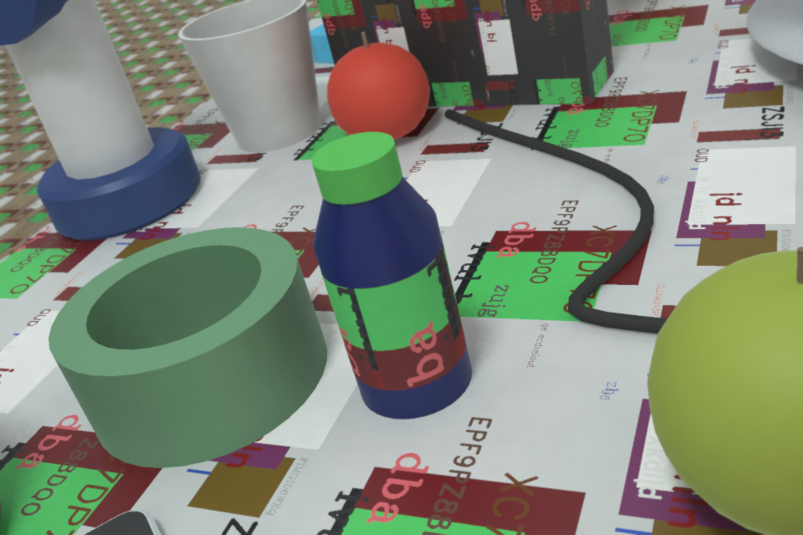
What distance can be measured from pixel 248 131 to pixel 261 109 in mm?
22

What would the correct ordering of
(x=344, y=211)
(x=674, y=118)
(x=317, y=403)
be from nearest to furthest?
1. (x=344, y=211)
2. (x=317, y=403)
3. (x=674, y=118)

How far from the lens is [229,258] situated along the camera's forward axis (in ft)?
1.290

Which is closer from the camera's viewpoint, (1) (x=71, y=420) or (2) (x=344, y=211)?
(2) (x=344, y=211)

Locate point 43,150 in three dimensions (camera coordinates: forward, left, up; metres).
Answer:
(3.325, 1.388, 0.453)

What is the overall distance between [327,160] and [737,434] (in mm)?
159

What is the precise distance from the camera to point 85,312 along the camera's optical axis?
1.198 feet

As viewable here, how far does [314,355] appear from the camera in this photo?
0.364 meters

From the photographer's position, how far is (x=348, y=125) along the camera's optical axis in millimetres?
551

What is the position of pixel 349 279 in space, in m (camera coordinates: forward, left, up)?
(0.303, 0.019, -0.004)

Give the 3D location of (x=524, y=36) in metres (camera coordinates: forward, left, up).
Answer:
(0.546, -0.078, 0.147)

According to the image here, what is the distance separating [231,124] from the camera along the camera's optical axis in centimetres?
60.5

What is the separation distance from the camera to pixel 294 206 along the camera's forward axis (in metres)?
0.521

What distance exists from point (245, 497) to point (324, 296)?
0.130m

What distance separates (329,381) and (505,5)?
0.292m

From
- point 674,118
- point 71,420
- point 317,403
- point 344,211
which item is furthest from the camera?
point 674,118

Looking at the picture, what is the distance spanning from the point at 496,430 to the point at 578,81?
0.300 meters

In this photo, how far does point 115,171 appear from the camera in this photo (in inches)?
21.26

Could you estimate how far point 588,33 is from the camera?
1.756ft

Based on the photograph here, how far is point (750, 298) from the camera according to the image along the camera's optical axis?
0.230 metres

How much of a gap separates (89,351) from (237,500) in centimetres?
8.4

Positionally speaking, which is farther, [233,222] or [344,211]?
[233,222]

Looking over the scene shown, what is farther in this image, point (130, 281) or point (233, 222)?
point (233, 222)
